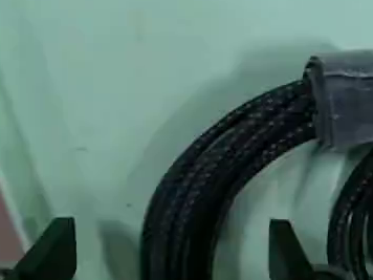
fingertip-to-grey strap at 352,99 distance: 8.3 cm
